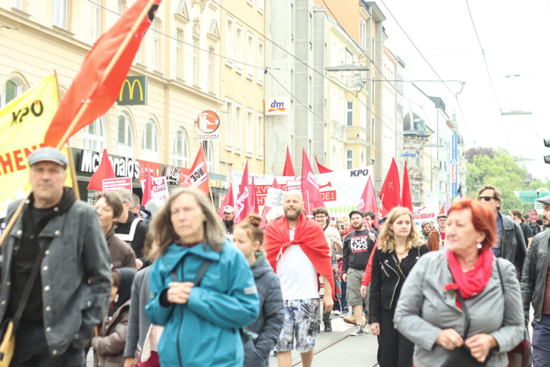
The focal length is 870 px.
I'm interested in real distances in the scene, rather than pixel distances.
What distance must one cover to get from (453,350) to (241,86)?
111 ft

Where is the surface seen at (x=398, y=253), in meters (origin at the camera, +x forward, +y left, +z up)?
(8.44, -1.20, -0.69)

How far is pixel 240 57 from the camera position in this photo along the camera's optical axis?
38000 millimetres

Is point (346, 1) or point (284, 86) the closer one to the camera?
point (284, 86)

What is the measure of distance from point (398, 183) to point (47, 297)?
54.6 feet

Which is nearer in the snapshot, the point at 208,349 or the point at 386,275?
the point at 208,349

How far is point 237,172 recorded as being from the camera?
74.6ft

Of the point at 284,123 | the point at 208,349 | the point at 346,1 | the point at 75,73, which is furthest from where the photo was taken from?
the point at 346,1

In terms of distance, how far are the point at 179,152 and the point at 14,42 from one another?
11217mm

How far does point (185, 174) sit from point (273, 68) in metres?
13.4

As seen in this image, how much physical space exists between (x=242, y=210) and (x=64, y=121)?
14.1m

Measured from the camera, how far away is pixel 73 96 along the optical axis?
19.4 feet

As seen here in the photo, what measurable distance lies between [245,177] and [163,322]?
15939mm

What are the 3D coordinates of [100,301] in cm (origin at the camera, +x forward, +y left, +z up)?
(495, 100, -67)

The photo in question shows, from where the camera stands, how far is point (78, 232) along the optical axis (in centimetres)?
492

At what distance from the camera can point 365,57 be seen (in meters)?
64.6

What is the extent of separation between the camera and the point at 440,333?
15.8 ft

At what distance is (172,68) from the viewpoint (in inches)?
1204

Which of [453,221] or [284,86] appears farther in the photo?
[284,86]

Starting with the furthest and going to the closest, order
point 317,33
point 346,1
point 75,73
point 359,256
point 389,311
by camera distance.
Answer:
point 346,1 > point 317,33 > point 75,73 > point 359,256 > point 389,311

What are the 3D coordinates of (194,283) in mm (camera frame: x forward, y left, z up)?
(4508, 421, -523)

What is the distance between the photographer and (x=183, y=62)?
31.4 meters

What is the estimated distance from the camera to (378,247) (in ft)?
28.1
